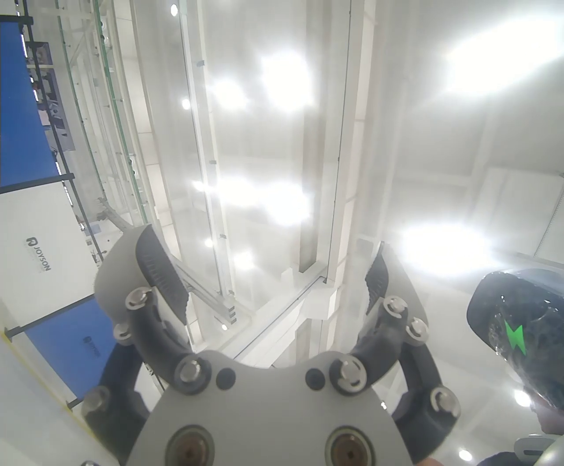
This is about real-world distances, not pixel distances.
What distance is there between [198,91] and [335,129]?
354.0 centimetres

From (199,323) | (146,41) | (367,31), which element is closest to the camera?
(367,31)

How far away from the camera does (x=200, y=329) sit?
8.399 metres

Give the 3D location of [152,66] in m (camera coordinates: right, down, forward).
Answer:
(-3.513, -4.782, 5.753)

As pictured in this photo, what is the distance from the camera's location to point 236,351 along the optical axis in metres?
4.725

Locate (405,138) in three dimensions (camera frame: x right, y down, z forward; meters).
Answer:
(3.422, -2.457, 5.366)

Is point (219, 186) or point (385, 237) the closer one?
point (219, 186)

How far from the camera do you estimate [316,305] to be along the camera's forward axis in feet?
21.069

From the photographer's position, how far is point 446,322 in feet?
19.971

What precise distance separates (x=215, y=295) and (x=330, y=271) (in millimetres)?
3581

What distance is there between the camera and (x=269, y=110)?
5567 millimetres

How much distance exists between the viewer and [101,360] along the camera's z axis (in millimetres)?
2775

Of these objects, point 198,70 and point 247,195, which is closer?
point 198,70

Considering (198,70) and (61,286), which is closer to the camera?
(61,286)

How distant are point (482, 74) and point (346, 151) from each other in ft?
10.030

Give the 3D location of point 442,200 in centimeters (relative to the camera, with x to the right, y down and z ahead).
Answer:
(469.6, -89.9, 569.3)

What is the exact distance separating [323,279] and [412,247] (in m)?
2.983

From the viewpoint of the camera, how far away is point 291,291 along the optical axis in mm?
6491

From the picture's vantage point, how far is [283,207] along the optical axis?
261.18 inches

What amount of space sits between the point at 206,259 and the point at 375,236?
19.453 feet

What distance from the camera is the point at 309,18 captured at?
4.437 meters

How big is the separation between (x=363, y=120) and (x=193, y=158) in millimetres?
5067

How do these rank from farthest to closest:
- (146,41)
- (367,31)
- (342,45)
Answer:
(146,41)
(342,45)
(367,31)
